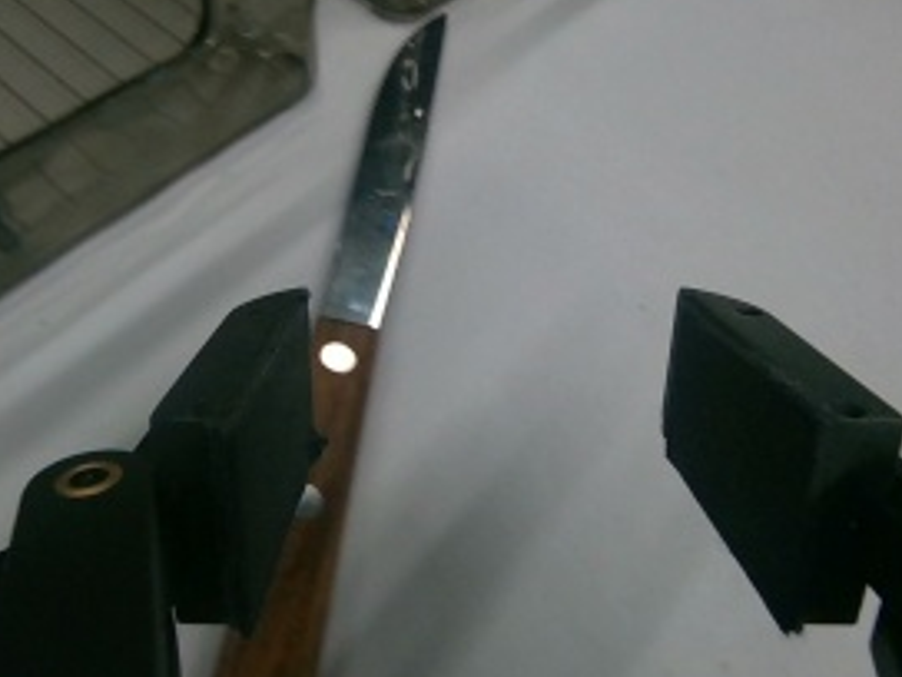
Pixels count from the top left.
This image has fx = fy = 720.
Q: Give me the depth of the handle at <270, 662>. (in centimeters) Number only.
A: 11
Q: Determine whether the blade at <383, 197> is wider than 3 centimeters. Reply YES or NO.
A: NO.
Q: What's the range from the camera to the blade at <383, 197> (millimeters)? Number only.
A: 169
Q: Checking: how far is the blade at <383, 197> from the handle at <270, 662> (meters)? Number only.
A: 0.10
